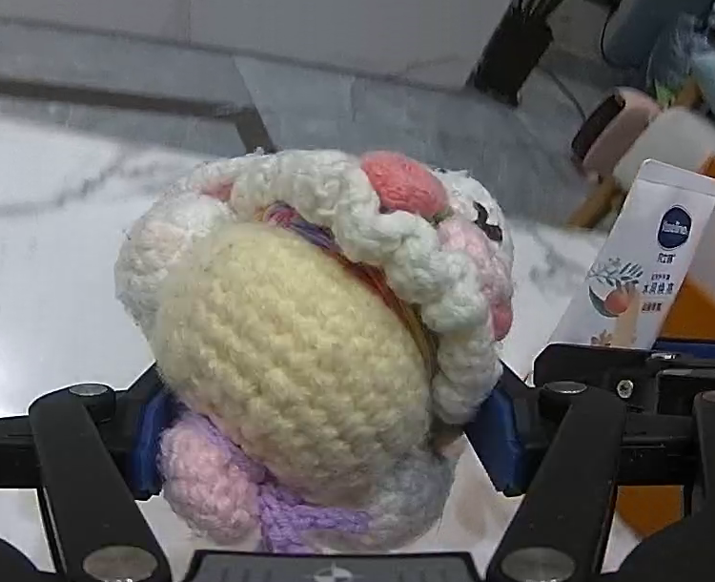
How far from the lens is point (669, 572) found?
2.36 inches

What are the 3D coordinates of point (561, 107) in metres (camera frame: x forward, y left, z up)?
(1.957, -0.595, 0.519)

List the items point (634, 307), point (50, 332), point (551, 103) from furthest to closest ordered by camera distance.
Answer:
point (551, 103) → point (50, 332) → point (634, 307)

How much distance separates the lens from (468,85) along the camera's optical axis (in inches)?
68.64

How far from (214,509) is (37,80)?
3.592 feet

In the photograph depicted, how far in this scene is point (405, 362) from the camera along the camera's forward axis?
0.356 feet

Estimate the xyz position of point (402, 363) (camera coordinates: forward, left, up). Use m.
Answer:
(0.108, -0.007, -0.011)

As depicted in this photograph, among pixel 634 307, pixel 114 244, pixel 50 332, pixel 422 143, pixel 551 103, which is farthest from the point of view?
pixel 551 103

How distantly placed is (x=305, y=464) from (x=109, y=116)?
1045 millimetres

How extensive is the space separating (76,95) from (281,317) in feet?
3.53

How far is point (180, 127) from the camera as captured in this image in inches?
43.13

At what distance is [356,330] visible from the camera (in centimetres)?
10.4

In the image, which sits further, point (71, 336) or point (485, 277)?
point (71, 336)

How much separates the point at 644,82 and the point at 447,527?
2.29 meters

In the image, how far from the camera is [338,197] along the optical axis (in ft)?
0.35

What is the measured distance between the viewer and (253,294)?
4.09 inches

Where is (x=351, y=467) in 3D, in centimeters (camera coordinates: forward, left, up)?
(10.8, 0.1, -2.7)

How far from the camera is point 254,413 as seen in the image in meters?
0.10

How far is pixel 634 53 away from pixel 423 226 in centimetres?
240.9

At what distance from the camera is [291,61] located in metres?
1.42

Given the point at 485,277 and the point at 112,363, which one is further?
the point at 112,363

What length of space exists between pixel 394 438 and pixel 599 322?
122 mm

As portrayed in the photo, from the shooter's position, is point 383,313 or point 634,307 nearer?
point 383,313
